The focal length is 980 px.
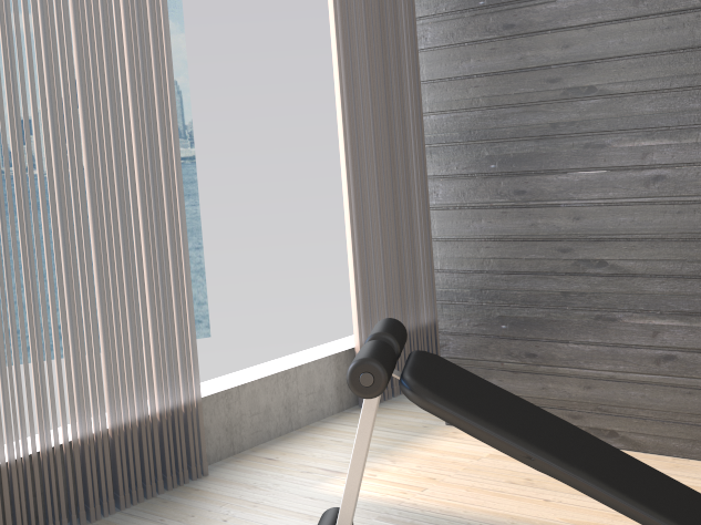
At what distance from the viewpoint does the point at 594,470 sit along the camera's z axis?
77.0 inches

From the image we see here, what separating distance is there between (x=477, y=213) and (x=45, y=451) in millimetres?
1773

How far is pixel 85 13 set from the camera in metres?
3.25

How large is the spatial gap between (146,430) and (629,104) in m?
2.01

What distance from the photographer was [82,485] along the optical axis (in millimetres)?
3325

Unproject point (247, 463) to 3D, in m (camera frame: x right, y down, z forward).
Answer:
(-0.39, 0.75, 3.75)

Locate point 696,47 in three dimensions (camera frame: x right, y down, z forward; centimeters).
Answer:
(113, -71, 318)

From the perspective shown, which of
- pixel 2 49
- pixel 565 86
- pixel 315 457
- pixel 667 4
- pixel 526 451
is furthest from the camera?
pixel 315 457

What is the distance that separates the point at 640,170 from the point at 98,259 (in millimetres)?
1860

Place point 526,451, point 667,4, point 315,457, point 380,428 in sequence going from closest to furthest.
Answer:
1. point 526,451
2. point 667,4
3. point 315,457
4. point 380,428

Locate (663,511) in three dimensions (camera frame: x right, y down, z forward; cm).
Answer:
(61, 48, 193)

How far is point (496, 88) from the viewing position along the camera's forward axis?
3.66m

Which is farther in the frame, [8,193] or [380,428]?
[380,428]

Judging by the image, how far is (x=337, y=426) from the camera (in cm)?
413

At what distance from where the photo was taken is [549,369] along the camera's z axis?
3694 mm

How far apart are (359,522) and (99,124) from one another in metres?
1.53

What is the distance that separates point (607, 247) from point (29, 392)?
1996mm

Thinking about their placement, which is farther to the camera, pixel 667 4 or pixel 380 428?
pixel 380 428

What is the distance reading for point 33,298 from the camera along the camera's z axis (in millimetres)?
3086

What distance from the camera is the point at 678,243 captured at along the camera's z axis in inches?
130

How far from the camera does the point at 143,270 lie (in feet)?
11.1

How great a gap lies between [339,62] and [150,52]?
3.41 feet

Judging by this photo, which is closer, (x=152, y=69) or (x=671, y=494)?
(x=671, y=494)
